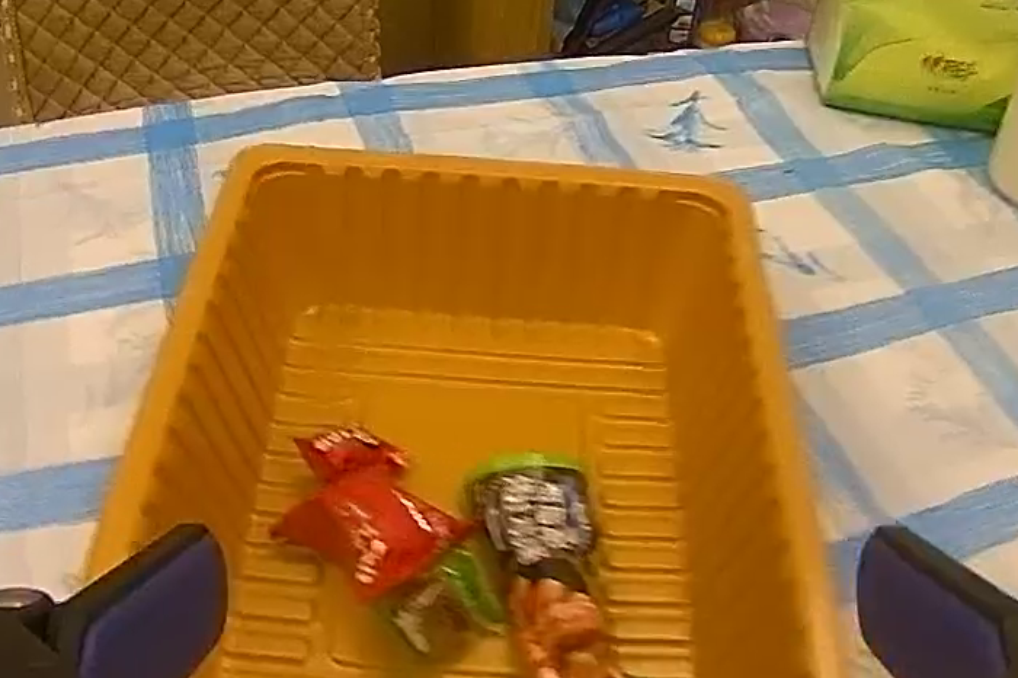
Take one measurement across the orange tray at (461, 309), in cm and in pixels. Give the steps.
True span ~ 21.3 cm
Opposite edges: (122, 461), (812, 507)
Span in pixels = sqrt((812 - 122)**2 + (507 - 461)**2) = 692 px
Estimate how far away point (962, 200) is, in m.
0.58
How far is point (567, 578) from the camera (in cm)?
34.3
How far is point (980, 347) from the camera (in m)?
0.49
